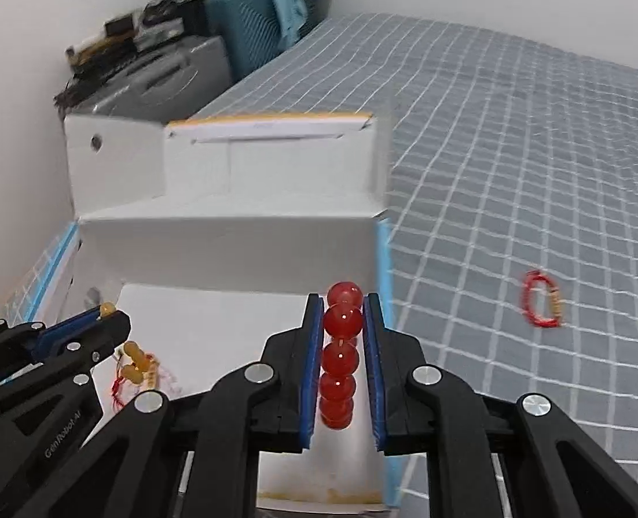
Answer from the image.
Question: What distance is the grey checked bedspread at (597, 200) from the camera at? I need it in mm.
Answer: That's 449 millimeters.

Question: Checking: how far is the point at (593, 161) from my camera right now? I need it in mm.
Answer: I'd say 512 millimeters.

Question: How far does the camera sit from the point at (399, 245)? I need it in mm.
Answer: 429 millimeters or so.

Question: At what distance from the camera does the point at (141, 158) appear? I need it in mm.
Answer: Somewhere near 462 millimeters.

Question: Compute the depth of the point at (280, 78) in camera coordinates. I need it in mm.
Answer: 831 millimeters or so.

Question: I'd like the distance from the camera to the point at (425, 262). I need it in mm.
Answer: Somewhere near 407 millimeters.

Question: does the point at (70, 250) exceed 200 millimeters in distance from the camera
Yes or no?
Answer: yes

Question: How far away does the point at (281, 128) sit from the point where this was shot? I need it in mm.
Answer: 502 millimeters from the camera.

